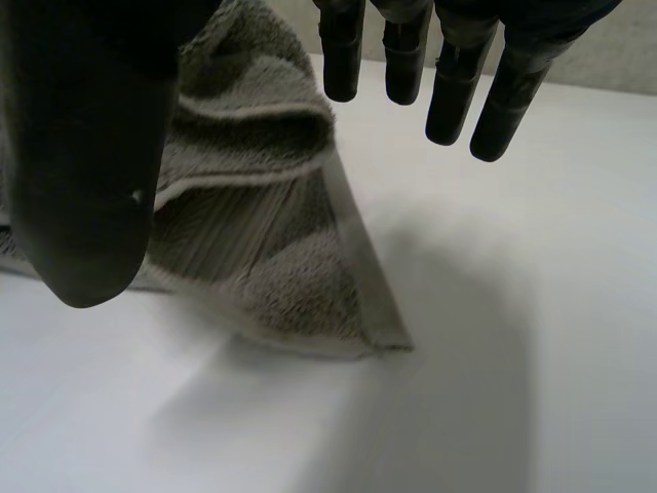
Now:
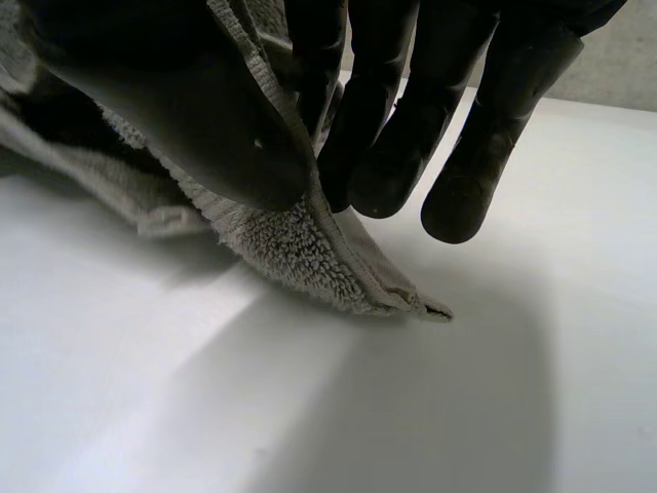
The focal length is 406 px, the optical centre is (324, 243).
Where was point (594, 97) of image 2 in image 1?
[591, 80]
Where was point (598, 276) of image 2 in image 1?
[576, 273]
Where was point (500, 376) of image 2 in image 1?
[493, 358]
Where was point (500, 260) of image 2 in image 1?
[496, 261]
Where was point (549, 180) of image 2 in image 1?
[542, 178]
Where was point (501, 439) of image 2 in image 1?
[493, 404]
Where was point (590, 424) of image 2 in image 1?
[559, 392]
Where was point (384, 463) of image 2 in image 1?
[410, 424]
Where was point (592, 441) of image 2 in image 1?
[559, 404]
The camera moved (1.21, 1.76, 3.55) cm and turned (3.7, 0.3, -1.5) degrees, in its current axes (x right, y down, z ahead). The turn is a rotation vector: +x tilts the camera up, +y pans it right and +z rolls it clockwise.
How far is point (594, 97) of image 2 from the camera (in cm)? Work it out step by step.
Same point in image 1: (591, 80)
Lens distortion: small
Corrected for the turn = (591, 80) rotated by (-3.7, -0.3, 1.5) degrees = (586, 117)
Disparity in y = 117 - 97 = 20 px
Pixels from centre = 117 - 243 = -126 px
Depth = (focal length * move down - pixels from centre * move ahead) / disparity = (406 * 1.76 - (-126) * 3.55) / 20 = (714.56 - (-447.3)) / 20 = 1161.86 / 20 = 58.1 cm
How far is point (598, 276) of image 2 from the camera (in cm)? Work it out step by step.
Same point in image 1: (576, 273)
Lens distortion: small
Corrected for the turn = (576, 273) rotated by (-3.7, -0.3, 1.5) degrees = (574, 306)
Disparity in y = 306 - 276 = 30 px
Pixels from centre = 306 - 243 = 63 px
Depth = (focal length * move down - pixels from centre * move ahead) / disparity = (406 * 1.76 - 63 * 3.55) / 30 = (714.56 - 223.65) / 30 = 490.91 / 30 = 16.4 cm
